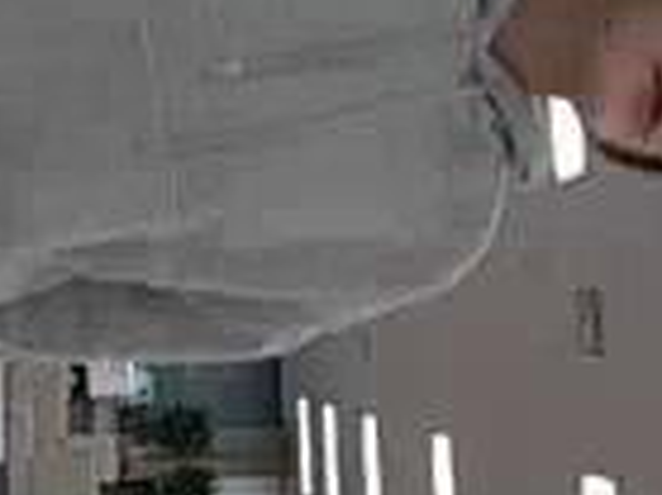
What's the distance to the surface at <502, 273> from the camera position? Measure in centimetres. Round it. Say it as you would aloud.
Five hundred thirty-four centimetres.
Quick one: depth of the surface at <364, 464>? Measure in centimetres. Round it. Say it as you would aloud.
Eight hundred ninety-four centimetres.
i need the depth for the surface at <302, 440>
Measure in centimetres. Round it. Say it as you would aloud.
One thousand two hundred eighty-five centimetres.
What's the range from the camera to the surface at <135, 249>? Measure in centimetres. Round it. Say it as you would aloud.
Seventy-seven centimetres.
How far is the surface at <531, 221> to the surface at <192, 111>? Measure in centimetres. Round it. Say it as you would aloud.
Four hundred twenty-nine centimetres.
nearer the camera? the surface at <531, 221> or the surface at <230, 73>
The surface at <230, 73>.
